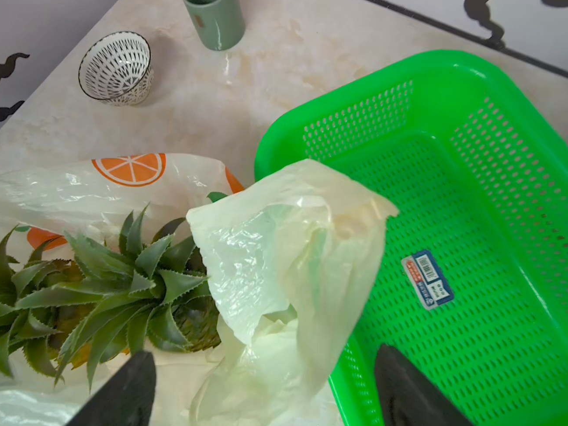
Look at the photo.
How far from the tips of my gripper is the pineapple at pixel (127,283)?
approximately 0.128 m
Quick sanity check: is the green perforated basket at pixel (490,220) closer than 0.6 m to the end effector tips?
yes
